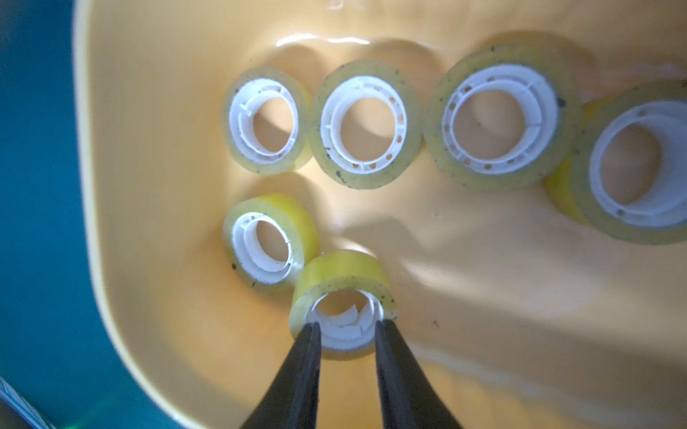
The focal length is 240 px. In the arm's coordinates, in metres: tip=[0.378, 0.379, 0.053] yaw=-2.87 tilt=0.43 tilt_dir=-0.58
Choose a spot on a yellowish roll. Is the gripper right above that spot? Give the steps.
Yellowish roll: pixel (344, 270)
Spot straight below the gripper: (346, 336)
Offset right in the image ≈ 0.000 m
Offset up in the image ≈ 0.028 m
Image right, in the arm's axes = (cos(yaw), sin(yaw)) = (cos(-2.87), sin(-2.87)) = (-0.963, -0.268)
Image up, in the arm's axes = (-sin(yaw), cos(yaw)) = (0.268, -0.963)
Move = offset right × image right + offset up × image up = 0.000 × (-0.963, -0.268) + 0.028 × (0.268, -0.963) = (0.008, -0.027) m
Target = tip + move = (0.378, 0.379) + (0.008, -0.027) = (0.386, 0.352) m
Length of the move = √(0.008² + (-0.027)²) = 0.028 m
Lined up (within 0.02 m)? 0.028 ≥ 0.02, so no
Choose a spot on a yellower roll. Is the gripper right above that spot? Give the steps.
Yellower roll: pixel (626, 221)
Spot straight below the gripper: (346, 336)
Offset right in the image ≈ 0.089 m
Offset up in the image ≈ 0.049 m
Image right, in the arm's axes = (cos(yaw), sin(yaw)) = (cos(-2.87), sin(-2.87)) = (-0.963, -0.268)
Image up, in the arm's axes = (-sin(yaw), cos(yaw)) = (0.268, -0.963)
Move = offset right × image right + offset up × image up = 0.089 × (-0.963, -0.268) + 0.049 × (0.268, -0.963) = (-0.073, -0.071) m
Target = tip + move = (0.378, 0.379) + (-0.073, -0.071) = (0.305, 0.308) m
Length of the move = √((-0.073)² + (-0.071)²) = 0.102 m
Lined up (within 0.02 m)? 0.102 ≥ 0.02, so no
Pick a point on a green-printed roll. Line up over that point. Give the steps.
Green-printed roll: pixel (366, 78)
Spot straight below the gripper: (346, 336)
Offset right in the image ≈ 0.006 m
Offset up in the image ≈ 0.095 m
Image right, in the arm's axes = (cos(yaw), sin(yaw)) = (cos(-2.87), sin(-2.87)) = (-0.963, -0.268)
Image up, in the arm's axes = (-sin(yaw), cos(yaw)) = (0.268, -0.963)
Move = offset right × image right + offset up × image up = 0.006 × (-0.963, -0.268) + 0.095 × (0.268, -0.963) = (0.020, -0.093) m
Target = tip + move = (0.378, 0.379) + (0.020, -0.093) = (0.398, 0.286) m
Length of the move = √(0.020² + (-0.093)²) = 0.095 m
Lined up before the move (within 0.02 m)? 0.095 ≥ 0.02, so no
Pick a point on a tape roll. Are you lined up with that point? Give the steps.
Tape roll: pixel (526, 72)
Spot straight below the gripper: (346, 336)
Offset right in the image ≈ 0.057 m
Offset up in the image ≈ 0.092 m
Image right, in the arm's axes = (cos(yaw), sin(yaw)) = (cos(-2.87), sin(-2.87)) = (-0.963, -0.268)
Image up, in the arm's axes = (-sin(yaw), cos(yaw)) = (0.268, -0.963)
Move = offset right × image right + offset up × image up = 0.057 × (-0.963, -0.268) + 0.092 × (0.268, -0.963) = (-0.030, -0.104) m
Target = tip + move = (0.378, 0.379) + (-0.030, -0.104) = (0.348, 0.275) m
Length of the move = √((-0.030)² + (-0.104)²) = 0.108 m
Lined up (within 0.02 m)? 0.108 ≥ 0.02, so no
